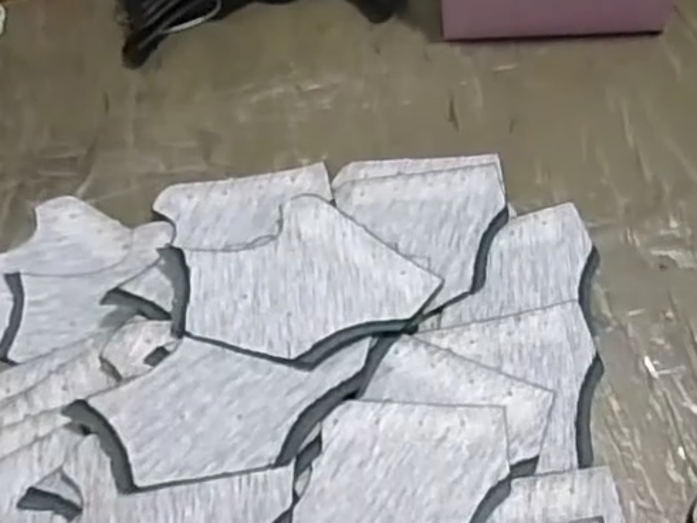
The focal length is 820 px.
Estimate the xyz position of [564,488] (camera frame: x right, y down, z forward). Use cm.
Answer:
(10.6, 11.0, 40.5)

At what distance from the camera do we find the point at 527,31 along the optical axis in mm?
567

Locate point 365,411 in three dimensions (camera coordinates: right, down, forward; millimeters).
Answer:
(10, 75, 427)

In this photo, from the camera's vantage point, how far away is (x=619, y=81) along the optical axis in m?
0.54

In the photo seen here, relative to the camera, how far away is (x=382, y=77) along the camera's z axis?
1.847ft

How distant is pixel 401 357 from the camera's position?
0.44m

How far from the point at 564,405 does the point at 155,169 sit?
0.29m

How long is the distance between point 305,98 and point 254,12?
0.10m

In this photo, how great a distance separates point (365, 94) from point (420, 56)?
0.176 feet

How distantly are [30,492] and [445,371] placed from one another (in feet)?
0.68

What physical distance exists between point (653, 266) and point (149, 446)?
0.29 metres

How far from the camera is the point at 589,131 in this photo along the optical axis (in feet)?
1.71

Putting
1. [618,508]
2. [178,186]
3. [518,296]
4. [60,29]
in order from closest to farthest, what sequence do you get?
[618,508], [518,296], [178,186], [60,29]

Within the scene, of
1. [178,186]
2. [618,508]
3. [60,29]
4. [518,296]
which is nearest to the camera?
[618,508]

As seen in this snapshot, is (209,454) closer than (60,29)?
Yes

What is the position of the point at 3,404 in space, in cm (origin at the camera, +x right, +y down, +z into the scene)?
(-17.3, 7.0, 44.7)

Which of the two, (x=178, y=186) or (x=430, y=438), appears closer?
(x=430, y=438)

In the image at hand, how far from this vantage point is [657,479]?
1.336ft

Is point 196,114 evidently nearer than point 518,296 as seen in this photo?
No

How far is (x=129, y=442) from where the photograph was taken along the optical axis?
416mm

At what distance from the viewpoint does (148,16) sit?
0.57 meters

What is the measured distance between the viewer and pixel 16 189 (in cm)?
53.2
